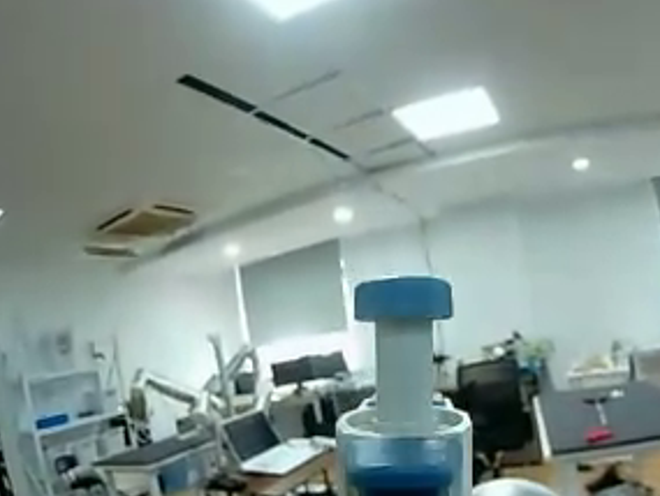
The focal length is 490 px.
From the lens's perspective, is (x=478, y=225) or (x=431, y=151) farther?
(x=478, y=225)

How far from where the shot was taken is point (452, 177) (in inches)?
167.69

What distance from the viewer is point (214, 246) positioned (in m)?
5.206

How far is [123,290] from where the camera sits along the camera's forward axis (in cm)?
532.2

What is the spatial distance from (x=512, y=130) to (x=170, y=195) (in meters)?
2.683

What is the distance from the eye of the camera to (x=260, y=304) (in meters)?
6.338

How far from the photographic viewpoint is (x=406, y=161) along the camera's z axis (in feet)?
13.057

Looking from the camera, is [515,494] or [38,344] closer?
[515,494]

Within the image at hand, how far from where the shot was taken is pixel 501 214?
511.1 centimetres

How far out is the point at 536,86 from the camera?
2.809 meters

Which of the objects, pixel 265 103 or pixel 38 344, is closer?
pixel 265 103

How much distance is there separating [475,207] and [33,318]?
15.718ft

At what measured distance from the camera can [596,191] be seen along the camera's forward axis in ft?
15.438

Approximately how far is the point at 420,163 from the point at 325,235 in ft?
6.459

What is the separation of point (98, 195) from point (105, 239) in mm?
1113

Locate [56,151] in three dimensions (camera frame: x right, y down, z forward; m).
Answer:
(-1.627, -0.658, 2.591)

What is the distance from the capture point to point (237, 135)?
3063 mm

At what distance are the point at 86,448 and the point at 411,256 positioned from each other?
13.109ft

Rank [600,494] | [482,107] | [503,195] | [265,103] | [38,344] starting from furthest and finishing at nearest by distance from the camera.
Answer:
[503,195] > [38,344] > [482,107] > [265,103] > [600,494]

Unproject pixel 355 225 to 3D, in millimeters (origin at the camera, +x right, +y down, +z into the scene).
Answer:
(276, -244, 5436)

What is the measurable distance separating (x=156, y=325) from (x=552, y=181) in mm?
4636

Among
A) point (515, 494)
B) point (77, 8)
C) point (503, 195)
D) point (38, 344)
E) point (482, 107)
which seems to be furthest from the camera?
point (503, 195)

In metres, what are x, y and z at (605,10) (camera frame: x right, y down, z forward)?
(1.247, -1.260, 1.948)
